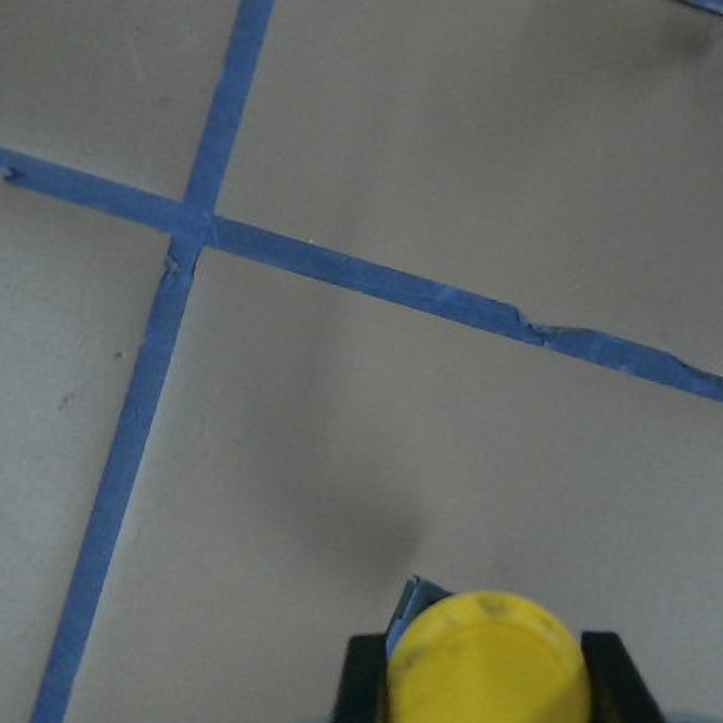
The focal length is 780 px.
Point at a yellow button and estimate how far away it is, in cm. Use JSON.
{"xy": [486, 670], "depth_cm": 14.3}
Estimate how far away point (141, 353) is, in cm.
24.3
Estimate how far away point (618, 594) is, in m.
0.248
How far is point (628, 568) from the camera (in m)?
0.248
